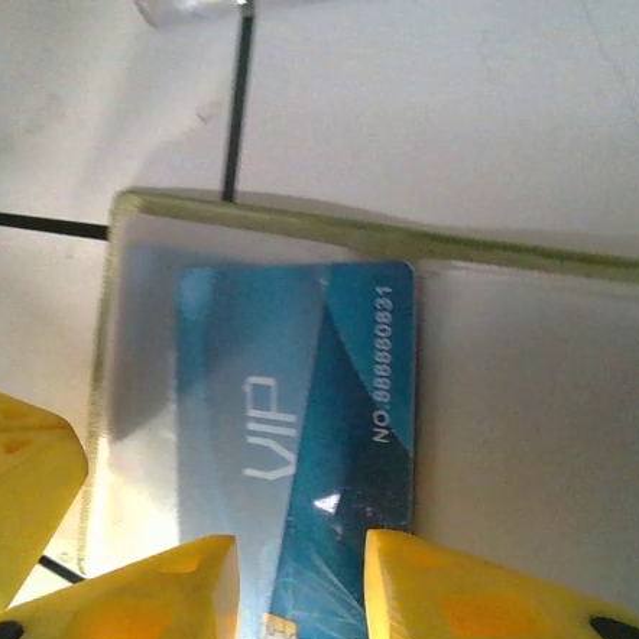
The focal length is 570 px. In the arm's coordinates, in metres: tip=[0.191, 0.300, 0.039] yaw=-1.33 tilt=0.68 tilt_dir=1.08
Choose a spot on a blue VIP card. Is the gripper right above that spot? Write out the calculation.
Blue VIP card: at (295, 386)
Going straight down, the gripper lands at: (349, 530)
Error right in the picture ≈ -0.011 m
Error up in the picture ≈ 0.027 m
Picture right, in the arm's axes = (cos(yaw), sin(yaw)) = (cos(-1.33), sin(-1.33)) = (0.238, -0.971)
Picture up, in the arm's axes = (-sin(yaw), cos(yaw)) = (0.971, 0.238)
Move = error right × picture right + error up × picture up = -0.011 × (0.238, -0.971) + 0.027 × (0.971, 0.238) = (0.024, 0.017) m
Target = tip + move = (0.191, 0.300) + (0.024, 0.017) = (0.215, 0.317) m
Length of the move = √(0.024² + 0.017²) = 0.029 m
Lined up (within 0.02 m)? 0.029 ≥ 0.02, so no
